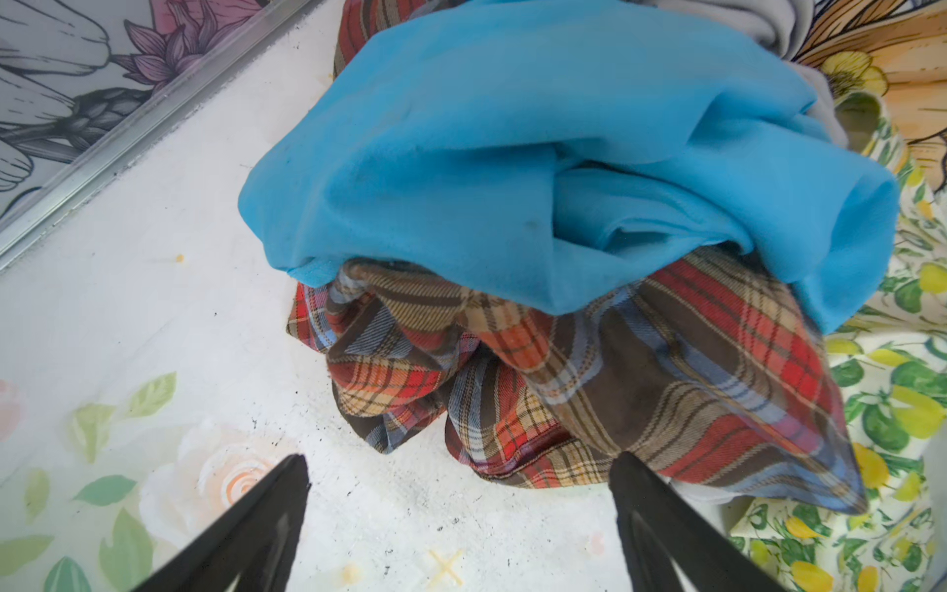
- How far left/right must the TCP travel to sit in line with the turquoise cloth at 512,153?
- right 1.5 cm
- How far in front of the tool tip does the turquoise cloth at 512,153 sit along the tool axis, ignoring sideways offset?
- roughly 3.1 cm
